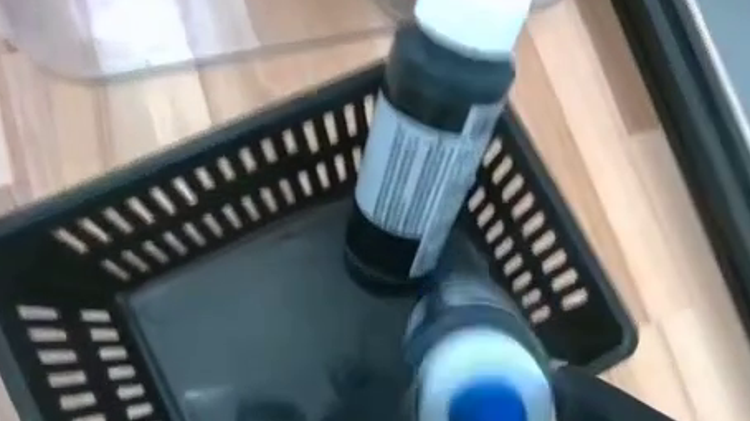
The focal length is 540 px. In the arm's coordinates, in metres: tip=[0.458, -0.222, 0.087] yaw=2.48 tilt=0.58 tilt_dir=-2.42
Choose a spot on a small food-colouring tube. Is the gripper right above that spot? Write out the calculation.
Small food-colouring tube: at (479, 397)
Spot straight below the gripper: (496, 382)
Gap right in the image ≈ -0.007 m
Gap up in the image ≈ -0.003 m
Image right, in the arm's axes = (cos(yaw), sin(yaw)) = (cos(2.48), sin(2.48)) = (-0.789, 0.614)
Image up, in the arm's axes = (-sin(yaw), cos(yaw)) = (-0.614, -0.789)
Move = gap right × image right + gap up × image up = -0.007 × (-0.789, 0.614) + (-0.003) × (-0.614, -0.789) = (0.007, -0.002) m
Goal = tip + move = (0.458, -0.222) + (0.007, -0.002) = (0.465, -0.224) m
Length of the move = √(0.007² + (-0.002)²) = 0.007 m
Lined up (within 0.02 m)? 0.007 < 0.02, so yes
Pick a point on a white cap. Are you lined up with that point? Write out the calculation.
White cap: at (474, 18)
Spot straight below the gripper: (496, 382)
Gap right in the image ≈ -0.004 m
Gap up in the image ≈ 0.085 m
Image right, in the arm's axes = (cos(yaw), sin(yaw)) = (cos(2.48), sin(2.48)) = (-0.789, 0.614)
Image up, in the arm's axes = (-sin(yaw), cos(yaw)) = (-0.614, -0.789)
Move = gap right × image right + gap up × image up = -0.004 × (-0.789, 0.614) + 0.085 × (-0.614, -0.789) = (-0.049, -0.070) m
Goal = tip + move = (0.458, -0.222) + (-0.049, -0.070) = (0.409, -0.292) m
Length of the move = √((-0.049)² + (-0.070)²) = 0.085 m
Lined up (within 0.02 m)? 0.085 ≥ 0.02, so no
